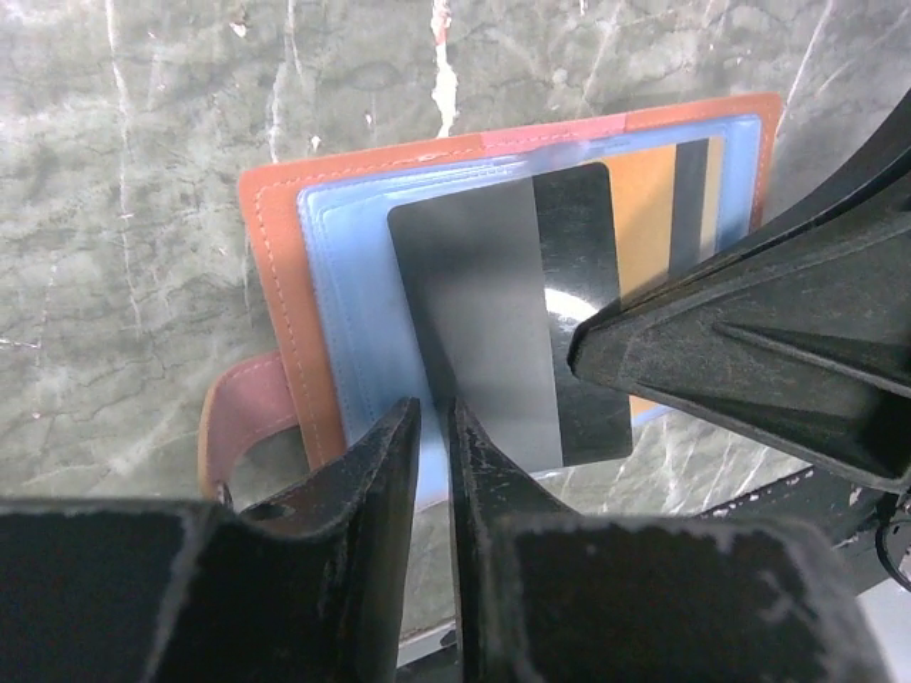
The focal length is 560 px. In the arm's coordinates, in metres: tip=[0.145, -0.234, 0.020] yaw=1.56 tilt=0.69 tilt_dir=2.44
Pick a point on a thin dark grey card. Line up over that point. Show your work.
Thin dark grey card: pixel (470, 327)
Where the gripper would land: (448, 406)
Offset right in the picture ≈ 0.005 m
Offset up in the picture ≈ 0.023 m
Picture right, in the arm's axes = (cos(yaw), sin(yaw)) = (cos(1.56), sin(1.56)) = (0.011, 1.000)
Picture up, in the arm's axes = (-sin(yaw), cos(yaw)) = (-1.000, 0.011)
Move = offset right × picture right + offset up × picture up = 0.005 × (0.011, 1.000) + 0.023 × (-1.000, 0.011) = (-0.023, 0.005) m
Goal = tip + move = (0.145, -0.234) + (-0.023, 0.005) = (0.122, -0.229) m
Length of the move = √((-0.023)² + 0.005²) = 0.024 m
Lined up before the move (within 0.02 m)? 0.024 ≥ 0.02, so no
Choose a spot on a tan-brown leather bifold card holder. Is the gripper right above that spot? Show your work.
Tan-brown leather bifold card holder: pixel (271, 256)
Where the gripper would land: (448, 406)
Offset right in the picture ≈ -0.041 m
Offset up in the picture ≈ 0.045 m
Picture right, in the arm's axes = (cos(yaw), sin(yaw)) = (cos(1.56), sin(1.56)) = (0.011, 1.000)
Picture up, in the arm's axes = (-sin(yaw), cos(yaw)) = (-1.000, 0.011)
Move = offset right × picture right + offset up × picture up = -0.041 × (0.011, 1.000) + 0.045 × (-1.000, 0.011) = (-0.045, -0.041) m
Goal = tip + move = (0.145, -0.234) + (-0.045, -0.041) = (0.100, -0.275) m
Length of the move = √((-0.045)² + (-0.041)²) = 0.061 m
Lined up (within 0.02 m)? 0.061 ≥ 0.02, so no
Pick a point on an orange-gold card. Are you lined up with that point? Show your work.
Orange-gold card: pixel (644, 199)
Where the gripper would land: (448, 406)
Offset right in the picture ≈ 0.057 m
Offset up in the picture ≈ 0.053 m
Picture right, in the arm's axes = (cos(yaw), sin(yaw)) = (cos(1.56), sin(1.56)) = (0.011, 1.000)
Picture up, in the arm's axes = (-sin(yaw), cos(yaw)) = (-1.000, 0.011)
Move = offset right × picture right + offset up × picture up = 0.057 × (0.011, 1.000) + 0.053 × (-1.000, 0.011) = (-0.052, 0.058) m
Goal = tip + move = (0.145, -0.234) + (-0.052, 0.058) = (0.093, -0.176) m
Length of the move = √((-0.052)² + 0.058²) = 0.078 m
Lined up (within 0.02 m)? 0.078 ≥ 0.02, so no
